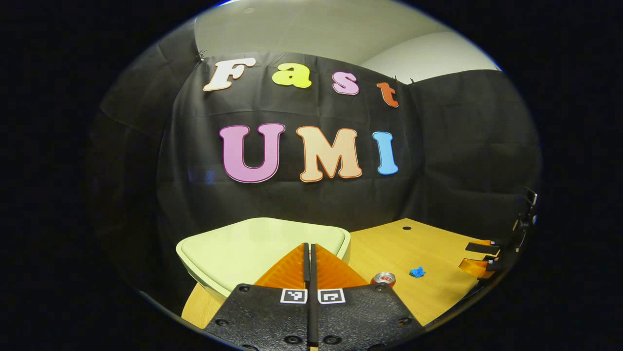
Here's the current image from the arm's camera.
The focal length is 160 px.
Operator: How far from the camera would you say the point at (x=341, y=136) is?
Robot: ~77.3 centimeters
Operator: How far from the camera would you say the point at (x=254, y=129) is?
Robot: ~64.5 centimeters
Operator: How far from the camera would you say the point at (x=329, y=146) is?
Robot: ~74.8 centimeters
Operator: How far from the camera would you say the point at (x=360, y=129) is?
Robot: ~81.0 centimeters
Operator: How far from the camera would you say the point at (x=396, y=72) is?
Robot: ~96.4 centimeters
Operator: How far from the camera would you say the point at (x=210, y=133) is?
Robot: ~59.0 centimeters
